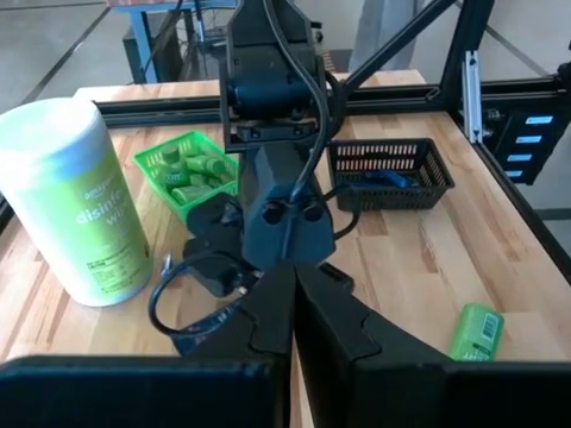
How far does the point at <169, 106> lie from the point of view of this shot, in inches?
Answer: 29.6
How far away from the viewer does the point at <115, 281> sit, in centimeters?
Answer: 41.3
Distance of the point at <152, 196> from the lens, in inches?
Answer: 22.8
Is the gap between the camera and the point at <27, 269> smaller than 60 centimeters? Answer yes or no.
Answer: yes
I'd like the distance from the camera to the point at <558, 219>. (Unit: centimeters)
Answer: 183.9
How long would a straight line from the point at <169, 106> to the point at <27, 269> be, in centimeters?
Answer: 41.2
